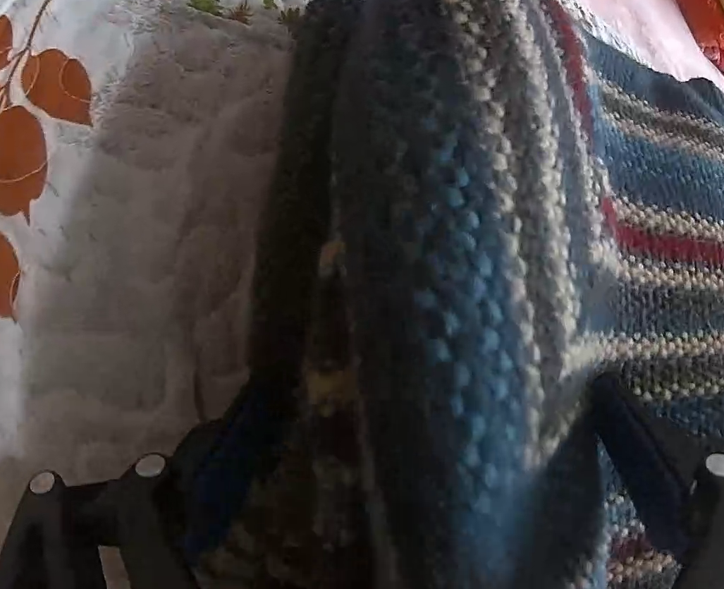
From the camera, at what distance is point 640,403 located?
0.271 feet

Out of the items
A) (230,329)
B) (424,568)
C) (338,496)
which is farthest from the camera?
(230,329)

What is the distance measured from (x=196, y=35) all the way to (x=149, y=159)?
0.147 ft

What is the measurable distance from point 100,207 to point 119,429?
55 mm

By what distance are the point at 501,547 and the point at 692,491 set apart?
39 millimetres

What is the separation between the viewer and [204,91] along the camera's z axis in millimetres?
113

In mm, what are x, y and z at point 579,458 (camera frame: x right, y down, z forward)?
(48, 39, 85)

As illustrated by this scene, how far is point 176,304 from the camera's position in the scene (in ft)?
0.345

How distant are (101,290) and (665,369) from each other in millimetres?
164

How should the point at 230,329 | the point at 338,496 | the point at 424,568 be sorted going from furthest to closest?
the point at 230,329
the point at 338,496
the point at 424,568

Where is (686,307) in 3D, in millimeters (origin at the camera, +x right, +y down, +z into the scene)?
(111, 6, 119)

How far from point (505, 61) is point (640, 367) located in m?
0.097

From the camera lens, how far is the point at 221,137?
11.5cm

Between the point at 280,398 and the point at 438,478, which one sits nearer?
the point at 438,478

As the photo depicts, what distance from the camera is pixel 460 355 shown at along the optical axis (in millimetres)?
69

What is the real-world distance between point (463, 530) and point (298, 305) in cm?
6.3

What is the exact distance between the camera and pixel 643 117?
0.140 m

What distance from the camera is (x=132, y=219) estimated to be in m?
0.101

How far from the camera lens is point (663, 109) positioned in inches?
5.69

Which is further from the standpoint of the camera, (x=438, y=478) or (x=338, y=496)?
(x=338, y=496)

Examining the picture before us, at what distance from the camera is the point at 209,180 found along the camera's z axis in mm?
112

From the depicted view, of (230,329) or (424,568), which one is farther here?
(230,329)

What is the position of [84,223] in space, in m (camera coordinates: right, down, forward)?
(-0.072, -0.016, 0.094)
